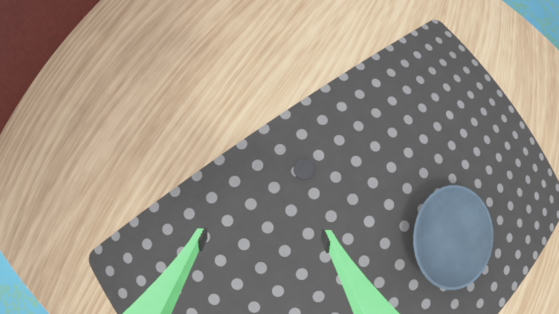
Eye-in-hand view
Relative to the end effector, the bowl at (453, 237) falls on the right.
Relative to the end effector, the surface at (323, 186) falls on the right.
Relative to the end effector, the surface at (21, 148) falls on the left.
